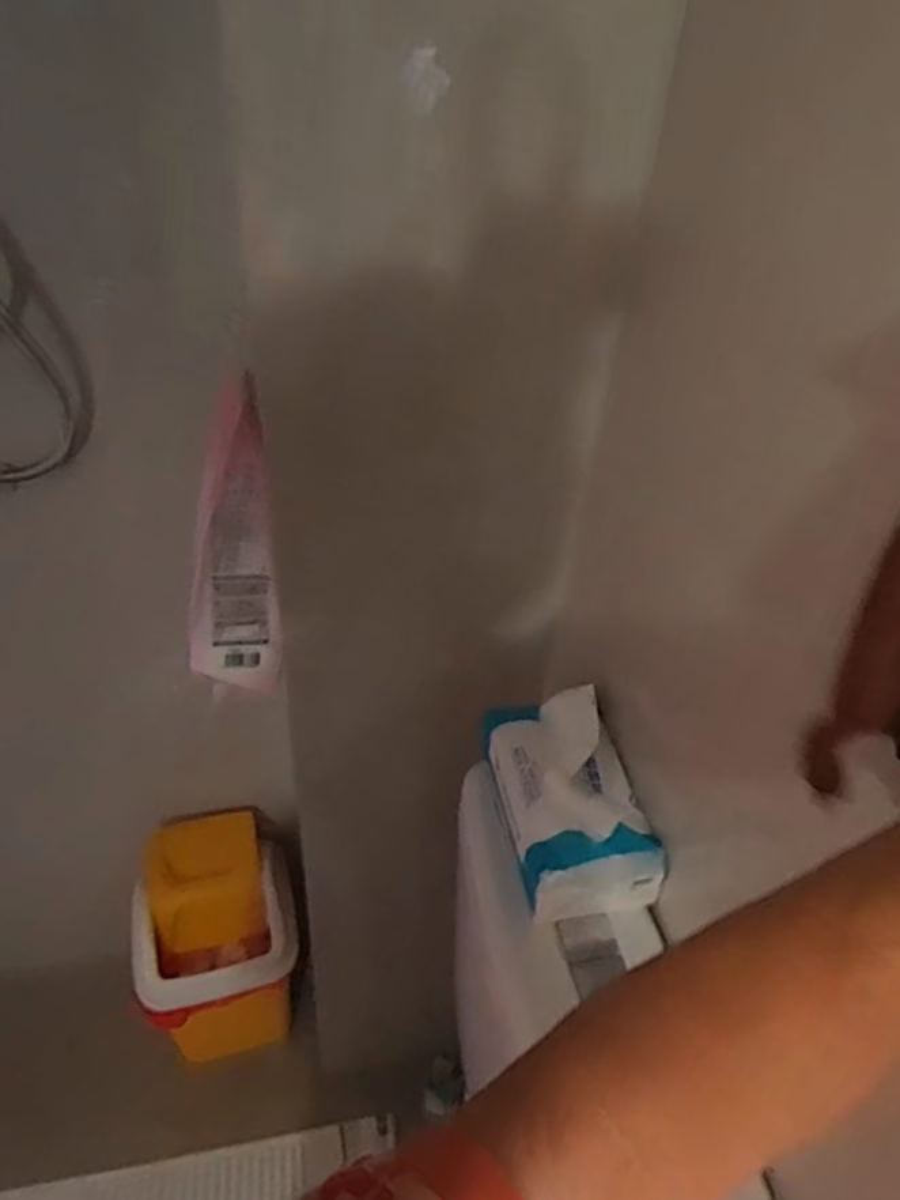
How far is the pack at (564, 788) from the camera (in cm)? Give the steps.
Endpoints: (553, 696), (616, 912)
True size ≈ 16.5 cm
Size in the image = √((616 - 553)² + (912 - 696)²) = 225 px
Focal length ≈ 760 px
Distance from the camera = focal length × true size / size in the image = 760 × 16.5 / 225 = 55.7 cm
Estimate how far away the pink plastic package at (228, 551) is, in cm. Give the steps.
Endpoints: (246, 375), (246, 690)
True size ≈ 26.6 cm
Size in the image = 690 - 375 = 315 px
Distance from the camera = focal length × true size / size in the image = 760 × 26.6 / 315 = 64.2 cm
